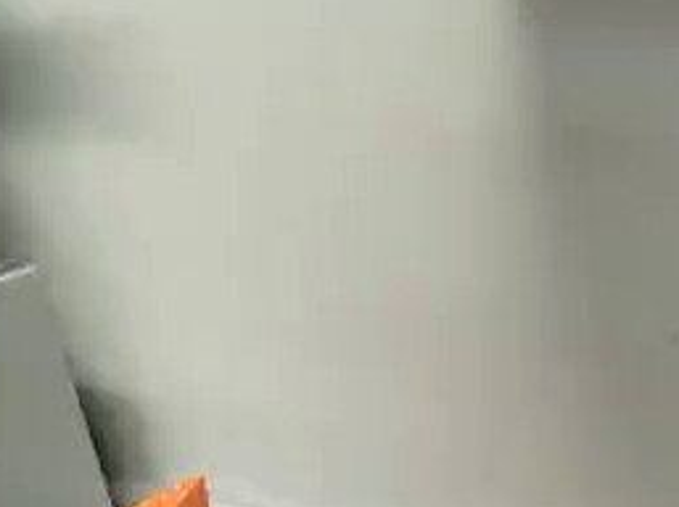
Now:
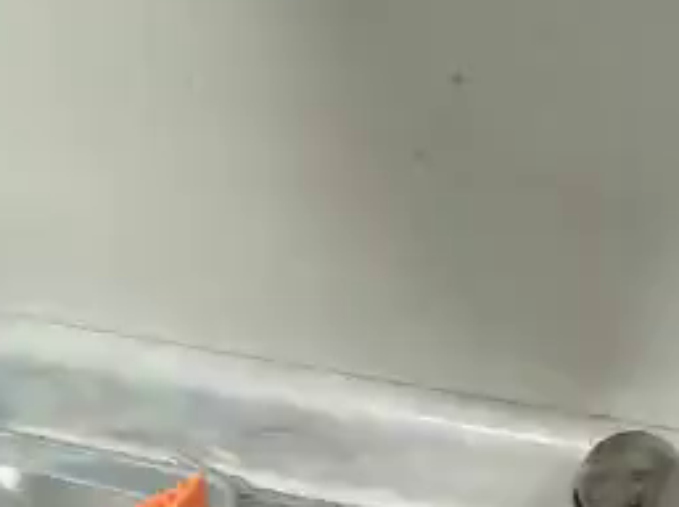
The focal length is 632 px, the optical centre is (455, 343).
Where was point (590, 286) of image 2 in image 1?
out of view
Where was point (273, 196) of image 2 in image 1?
[488, 417]
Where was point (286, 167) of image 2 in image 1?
[506, 395]
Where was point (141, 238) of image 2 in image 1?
[359, 443]
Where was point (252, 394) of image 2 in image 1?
out of view
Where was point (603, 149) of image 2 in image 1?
out of view
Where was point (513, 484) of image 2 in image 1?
out of view
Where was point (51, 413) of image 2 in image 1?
out of view
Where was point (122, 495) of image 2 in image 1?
out of view
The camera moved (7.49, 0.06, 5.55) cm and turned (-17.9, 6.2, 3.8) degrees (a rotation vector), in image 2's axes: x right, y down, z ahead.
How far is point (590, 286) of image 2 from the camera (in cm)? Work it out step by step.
In image 1: out of view, so can't triangulate
Depth by eye ≈ 33.4 cm
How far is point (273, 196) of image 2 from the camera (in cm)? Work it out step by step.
In image 1: (488, 417)
Lens distortion: small
With the camera's turn undone = (488, 417) rotated by (17.9, -6.2, -3.8) degrees = (417, 217)
Shift in x = 417 - 273 = 144 px
Pixels from centre = 417 - 455 = -38 px
Depth = (focal length · move right - pixels from centre · move ahead) / shift = (632 · 7.49 - (-38) · 5.55) / 144 = (4733.68 - (-210.9)) / 144 = 4944.58 / 144 = 34.3 cm
